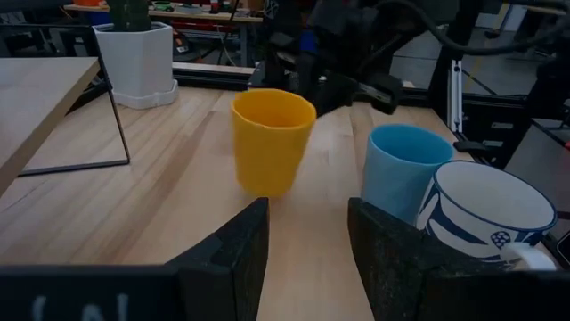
left or right from the jaws to the blue mug at x=408, y=151: right
forward reach from the jaw tips to the white handle: 65 millimeters
the patterned mug at x=461, y=215 left/right from fingers: right by 116 millimeters
fingertip plane to the patterned mug at x=461, y=215: 85 millimeters
wrist frame vert delta from the gripper's centerline to the white handle: down by 66 millimeters
